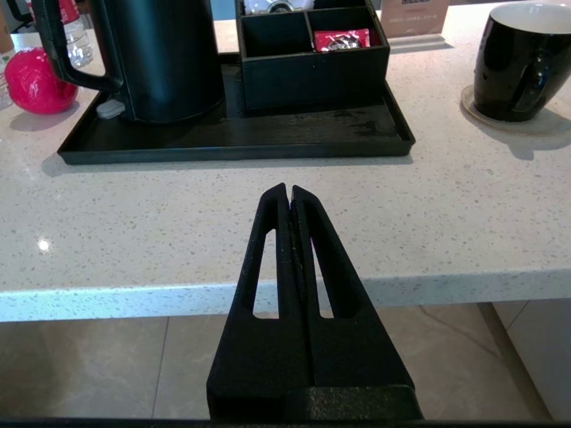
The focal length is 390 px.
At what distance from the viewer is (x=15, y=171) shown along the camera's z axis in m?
0.382

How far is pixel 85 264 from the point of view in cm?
29.5

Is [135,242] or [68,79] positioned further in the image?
[68,79]

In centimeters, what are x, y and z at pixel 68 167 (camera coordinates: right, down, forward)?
(-22.8, -4.9, 38.6)

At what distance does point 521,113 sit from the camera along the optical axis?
0.417 m

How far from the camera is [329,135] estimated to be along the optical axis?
41.7 centimetres

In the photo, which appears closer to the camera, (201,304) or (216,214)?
(201,304)

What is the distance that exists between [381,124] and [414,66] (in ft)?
0.559

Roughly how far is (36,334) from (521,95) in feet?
4.588

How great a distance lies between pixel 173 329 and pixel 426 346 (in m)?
0.764

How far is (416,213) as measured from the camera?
33.2 cm

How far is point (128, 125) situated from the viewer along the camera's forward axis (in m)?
0.436

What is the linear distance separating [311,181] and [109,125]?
0.252 m

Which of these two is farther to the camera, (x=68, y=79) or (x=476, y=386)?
(x=476, y=386)

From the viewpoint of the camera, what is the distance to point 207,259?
299 mm

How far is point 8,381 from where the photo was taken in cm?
107.7

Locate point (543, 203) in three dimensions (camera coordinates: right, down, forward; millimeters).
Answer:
(217, -9, 338)

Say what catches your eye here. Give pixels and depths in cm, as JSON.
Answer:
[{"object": "red ball", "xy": [36, 82], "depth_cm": 42.4}]
